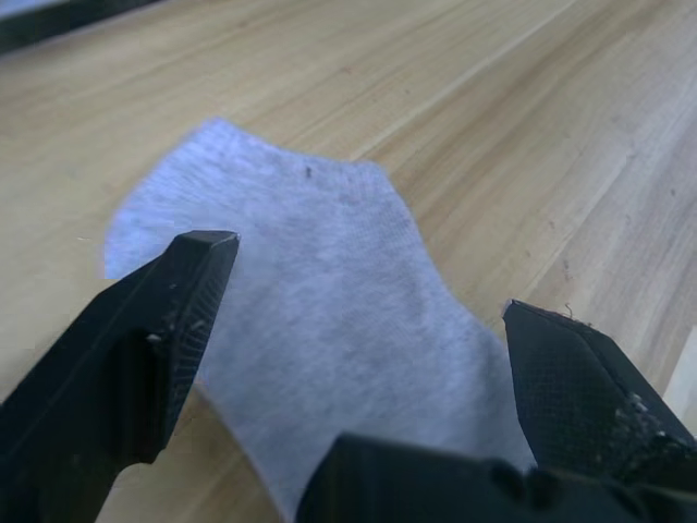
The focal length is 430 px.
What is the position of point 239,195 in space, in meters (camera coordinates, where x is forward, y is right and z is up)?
(0.125, -0.031, 0.019)

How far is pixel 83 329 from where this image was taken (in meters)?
0.062

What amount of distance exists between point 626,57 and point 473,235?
0.166 metres

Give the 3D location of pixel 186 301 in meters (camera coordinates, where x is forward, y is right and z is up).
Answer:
(0.069, -0.025, -0.006)

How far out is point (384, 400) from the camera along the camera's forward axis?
10.2 cm

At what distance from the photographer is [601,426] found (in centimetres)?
6.9

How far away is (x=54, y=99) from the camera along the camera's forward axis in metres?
0.139

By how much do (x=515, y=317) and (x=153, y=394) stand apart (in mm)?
75

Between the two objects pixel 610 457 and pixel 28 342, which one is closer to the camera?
pixel 610 457

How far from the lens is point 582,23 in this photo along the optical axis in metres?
0.238

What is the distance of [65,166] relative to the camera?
0.418 feet

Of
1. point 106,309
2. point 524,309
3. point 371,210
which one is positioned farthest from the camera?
point 371,210

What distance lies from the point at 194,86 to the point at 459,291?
11.9cm

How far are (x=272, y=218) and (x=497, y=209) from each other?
0.294ft

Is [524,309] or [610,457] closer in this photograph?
[610,457]

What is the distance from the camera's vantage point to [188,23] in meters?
0.171

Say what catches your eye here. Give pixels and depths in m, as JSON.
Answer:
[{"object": "sock", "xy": [316, 293], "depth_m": 0.110}]

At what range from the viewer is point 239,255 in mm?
110
